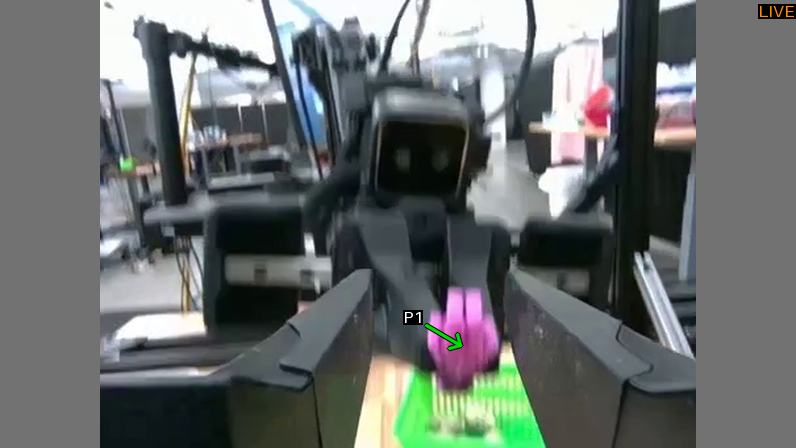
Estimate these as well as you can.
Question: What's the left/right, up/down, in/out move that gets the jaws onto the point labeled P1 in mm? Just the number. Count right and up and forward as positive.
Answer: 6, -20, 3

